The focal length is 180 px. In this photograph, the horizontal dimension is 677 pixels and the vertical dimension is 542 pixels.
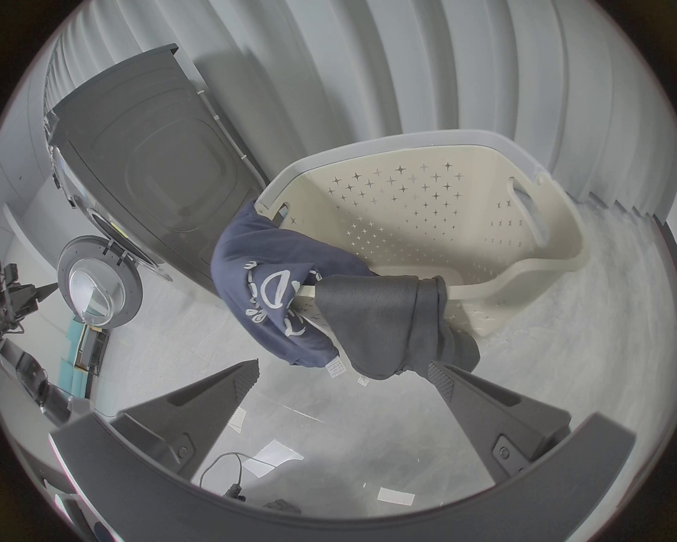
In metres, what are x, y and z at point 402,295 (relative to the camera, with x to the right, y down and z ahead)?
(0.048, 0.020, 0.136)

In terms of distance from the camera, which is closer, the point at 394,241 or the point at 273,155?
the point at 394,241

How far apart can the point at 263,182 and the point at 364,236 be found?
1.406ft

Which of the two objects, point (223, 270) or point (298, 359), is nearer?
point (223, 270)

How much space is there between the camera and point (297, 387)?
1.388 feet

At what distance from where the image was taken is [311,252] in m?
0.267

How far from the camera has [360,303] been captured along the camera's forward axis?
0.488ft

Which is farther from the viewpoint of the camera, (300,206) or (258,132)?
(258,132)

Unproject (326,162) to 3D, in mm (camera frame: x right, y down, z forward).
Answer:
(-24, -198, 308)

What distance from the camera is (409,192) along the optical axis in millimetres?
315

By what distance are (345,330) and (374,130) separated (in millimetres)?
573

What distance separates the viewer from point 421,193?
310mm

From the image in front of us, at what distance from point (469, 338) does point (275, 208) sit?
35.6 centimetres

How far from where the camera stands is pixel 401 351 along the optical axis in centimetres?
16.0

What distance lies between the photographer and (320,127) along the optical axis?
0.514 m

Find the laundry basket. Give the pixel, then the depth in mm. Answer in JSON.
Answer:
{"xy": [422, 198], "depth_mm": 317}

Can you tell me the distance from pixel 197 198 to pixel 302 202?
295mm

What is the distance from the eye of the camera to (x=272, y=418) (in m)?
0.390
